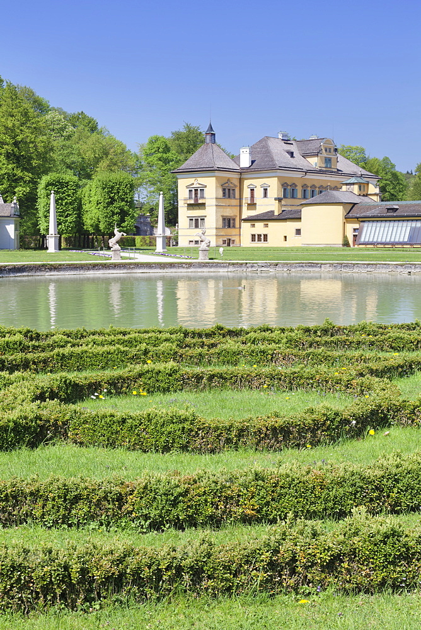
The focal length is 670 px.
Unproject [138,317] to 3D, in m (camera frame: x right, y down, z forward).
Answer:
(-2.10, 0.08, 19.41)

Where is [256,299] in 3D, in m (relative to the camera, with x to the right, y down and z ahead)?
(1.68, -0.57, 24.58)

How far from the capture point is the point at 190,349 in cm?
1155

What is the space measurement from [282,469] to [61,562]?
202cm

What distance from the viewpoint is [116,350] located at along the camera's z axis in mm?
11211

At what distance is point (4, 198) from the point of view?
59.6 metres

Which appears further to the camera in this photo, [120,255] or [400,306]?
[120,255]

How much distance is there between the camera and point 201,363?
11516 mm

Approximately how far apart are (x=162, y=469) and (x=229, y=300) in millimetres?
17766

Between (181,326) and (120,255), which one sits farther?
(120,255)

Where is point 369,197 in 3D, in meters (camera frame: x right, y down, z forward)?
(16.42, -12.13, 68.88)

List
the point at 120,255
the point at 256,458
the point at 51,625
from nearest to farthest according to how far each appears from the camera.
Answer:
the point at 51,625 → the point at 256,458 → the point at 120,255

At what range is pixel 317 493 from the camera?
5.46 metres

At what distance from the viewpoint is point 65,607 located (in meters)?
4.42

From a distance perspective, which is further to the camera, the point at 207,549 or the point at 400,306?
the point at 400,306

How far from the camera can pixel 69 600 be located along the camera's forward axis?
4430 millimetres

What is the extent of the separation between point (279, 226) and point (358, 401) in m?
56.2

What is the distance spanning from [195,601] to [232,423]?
113 inches

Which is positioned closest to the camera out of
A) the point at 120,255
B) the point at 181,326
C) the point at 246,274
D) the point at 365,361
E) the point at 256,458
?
the point at 256,458

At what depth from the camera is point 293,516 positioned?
17.5 feet

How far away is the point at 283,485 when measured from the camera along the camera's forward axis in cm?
546

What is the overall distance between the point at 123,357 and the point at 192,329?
2.67 meters

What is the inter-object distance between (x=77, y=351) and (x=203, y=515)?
246 inches
